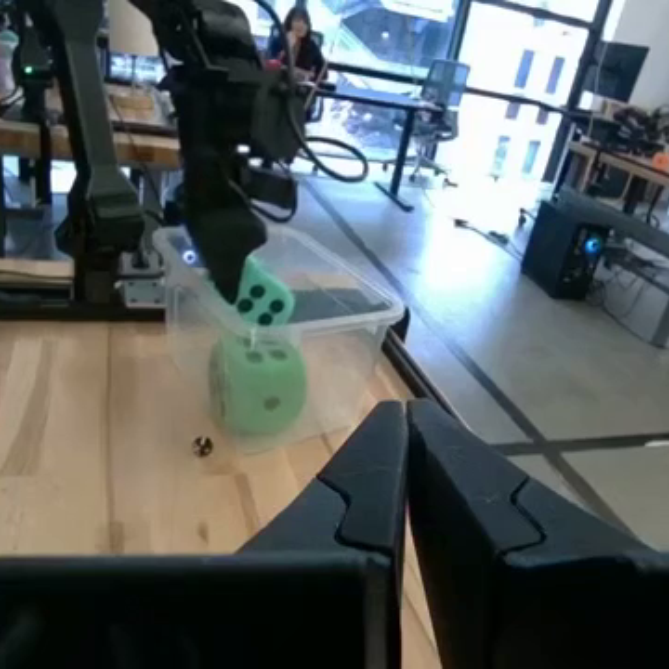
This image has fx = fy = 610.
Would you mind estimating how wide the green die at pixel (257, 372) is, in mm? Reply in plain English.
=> To fit around the green die at pixel (257, 372), the fingers should spread 91 mm.
